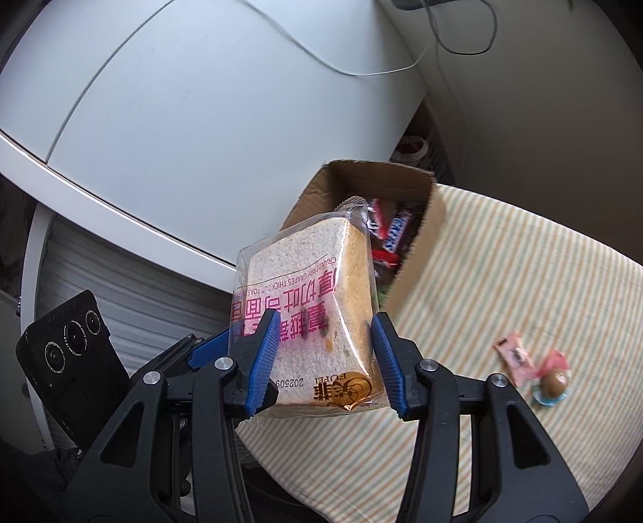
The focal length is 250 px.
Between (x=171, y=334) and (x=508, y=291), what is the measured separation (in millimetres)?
578

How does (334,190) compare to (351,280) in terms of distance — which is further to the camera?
(334,190)

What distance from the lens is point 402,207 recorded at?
0.261 meters

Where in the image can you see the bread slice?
[314, 306]

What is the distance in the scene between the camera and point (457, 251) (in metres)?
0.223

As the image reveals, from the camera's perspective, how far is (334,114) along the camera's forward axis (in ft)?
1.220

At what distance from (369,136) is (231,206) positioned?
29.8 cm

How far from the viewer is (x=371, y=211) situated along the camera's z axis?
268 millimetres

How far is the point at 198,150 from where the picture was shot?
0.265m

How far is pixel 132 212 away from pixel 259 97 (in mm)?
227

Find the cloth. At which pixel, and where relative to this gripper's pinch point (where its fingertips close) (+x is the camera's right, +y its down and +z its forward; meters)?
[502, 282], offset (0.164, -0.012, 0.054)

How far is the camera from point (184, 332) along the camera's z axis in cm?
46.3

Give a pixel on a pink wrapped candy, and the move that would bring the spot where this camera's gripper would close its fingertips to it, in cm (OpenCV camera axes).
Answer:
(515, 356), offset (16.1, 4.9, 1.9)

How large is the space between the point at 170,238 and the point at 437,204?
313mm

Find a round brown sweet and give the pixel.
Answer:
[555,382]

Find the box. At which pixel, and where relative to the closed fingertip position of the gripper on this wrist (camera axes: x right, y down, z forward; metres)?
[422,250], offset (0.089, -0.041, 0.083)

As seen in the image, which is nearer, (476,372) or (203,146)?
(476,372)

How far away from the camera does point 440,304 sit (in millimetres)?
215

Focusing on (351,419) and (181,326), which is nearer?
(351,419)

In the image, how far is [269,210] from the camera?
0.365 metres

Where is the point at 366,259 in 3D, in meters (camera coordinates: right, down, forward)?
(0.025, 0.002, 0.139)

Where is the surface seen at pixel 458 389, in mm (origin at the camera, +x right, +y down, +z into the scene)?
(44, 44, 64)
